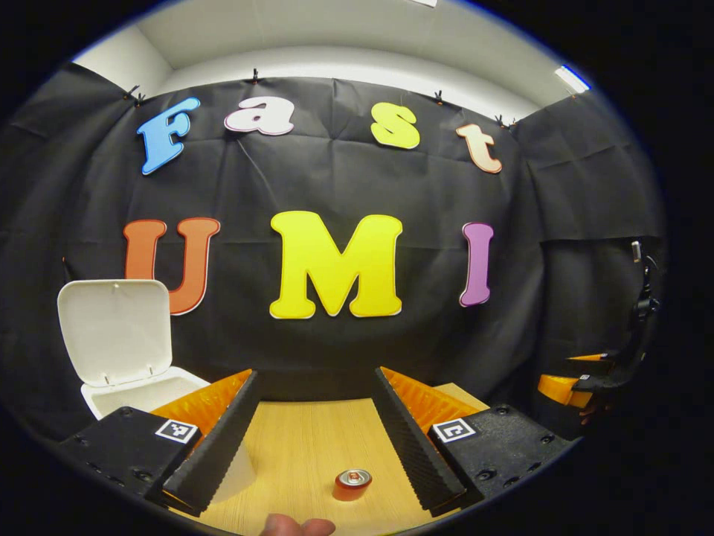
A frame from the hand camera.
> Please give distance of the spot at [175, 378] from the spot at [464, 144]. [cm]
Around 107.9 cm.
> Please give distance of the spot at [294, 130] from the spot at [310, 447]. [cm]
Around 98.1 cm.
> Please give distance of the spot at [461, 155] from the spot at [178, 223]. [cm]
Around 91.7 cm.
> Which is nearer to the camera, would you say: the spot at [464, 144] or the spot at [310, 447]?
The spot at [310, 447].
> which of the spot at [294, 130] and the spot at [461, 155] does the camera see from farther away
The spot at [461, 155].
> Depth-wise, the spot at [175, 378] or the spot at [178, 223]: which comes first?
The spot at [175, 378].
> At what distance from the camera does the spot at [356, 313] appear (cm)?
Around 61.0 cm.
